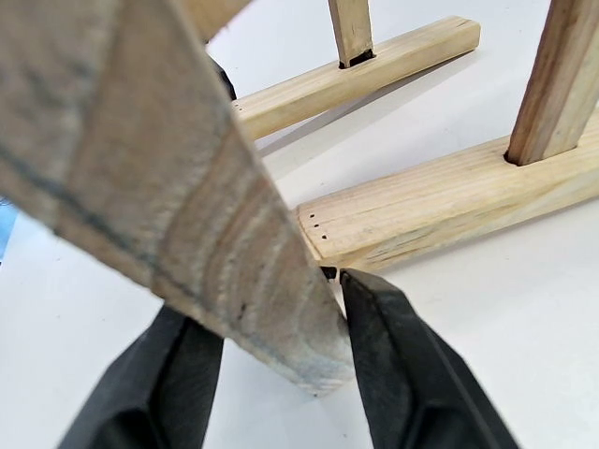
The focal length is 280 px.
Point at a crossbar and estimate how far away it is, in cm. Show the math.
Position in the image: (348, 28)
Opposite edges: (334, 34), (370, 28)
Size in the image = sqrt((370 - 334)^2 + (34 - 28)^2) = 36 px
Real size ≈ 2.8 cm
Depth = focal length * real size / size in the image = 280 * 2.8 / 36 = 21.8 cm
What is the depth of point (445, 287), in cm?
12.3
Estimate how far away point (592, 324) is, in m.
0.102
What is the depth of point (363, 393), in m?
0.074
